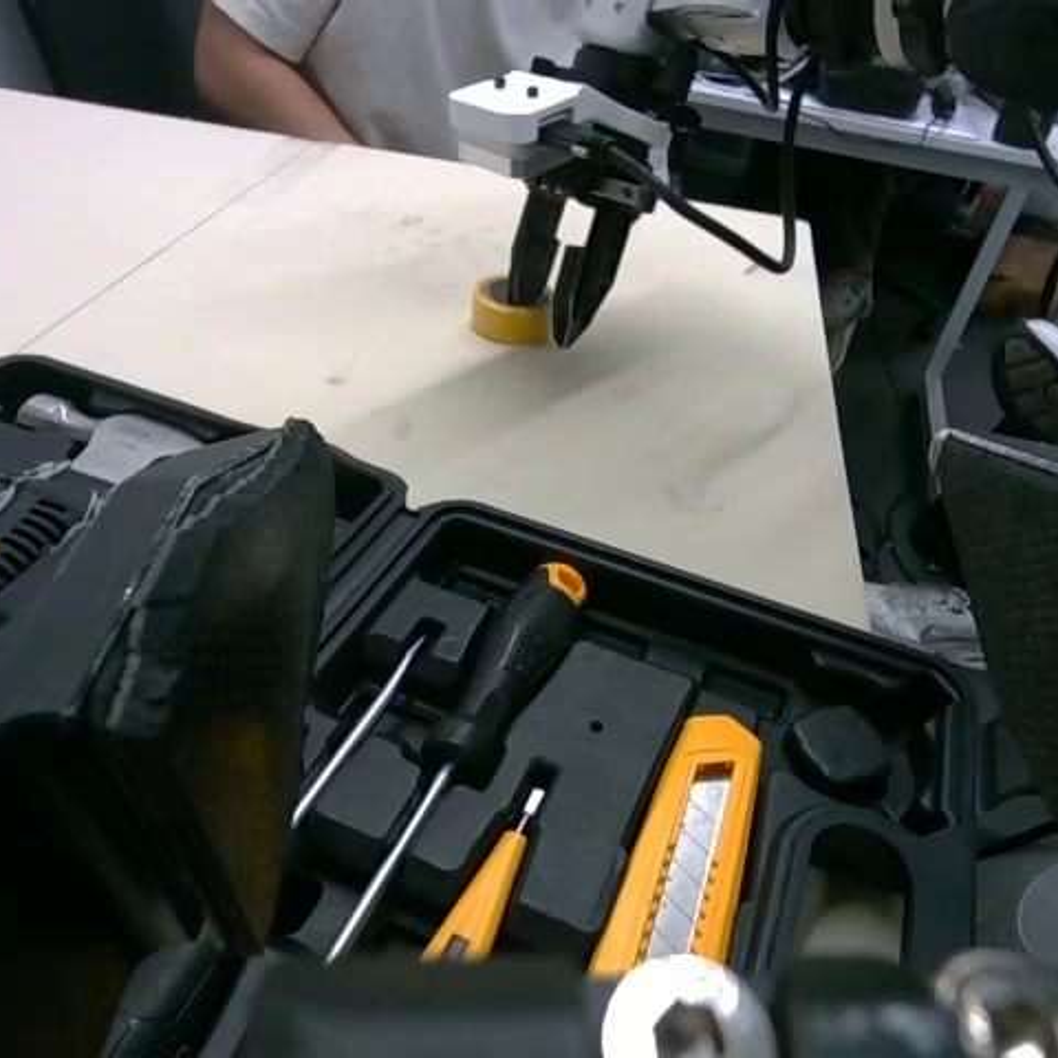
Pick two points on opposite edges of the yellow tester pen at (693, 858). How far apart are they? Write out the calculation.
Real span ≈ 2.7 cm
Edge pixels: (640, 838), (741, 876)
Span in the image = √((741 - 640)² + (876 - 838)²) = 108 px
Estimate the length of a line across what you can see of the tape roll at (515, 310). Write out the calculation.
Real span ≈ 4.0 cm
Edge pixels: (472, 310), (547, 310)
Span in the image = 547 - 472 = 75 px
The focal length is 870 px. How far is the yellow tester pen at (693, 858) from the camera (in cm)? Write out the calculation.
Distance from the camera = focal length × real span / span in the image = 870 × 2.7 / 108 = 21.8 cm
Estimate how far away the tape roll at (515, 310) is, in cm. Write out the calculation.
Distance from the camera = focal length × real span / span in the image = 870 × 4.0 / 75 = 46.4 cm
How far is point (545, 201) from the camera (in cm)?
41.8
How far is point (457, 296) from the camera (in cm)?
49.8
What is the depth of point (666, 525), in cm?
36.0
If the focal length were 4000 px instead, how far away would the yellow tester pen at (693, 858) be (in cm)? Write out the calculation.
Distance from the camera = focal length × real span / span in the image = 4000 × 2.7 / 108 = 100.0 cm
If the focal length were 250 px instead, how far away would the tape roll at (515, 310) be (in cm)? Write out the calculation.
Distance from the camera = focal length × real span / span in the image = 250 × 4.0 / 75 = 13.3 cm
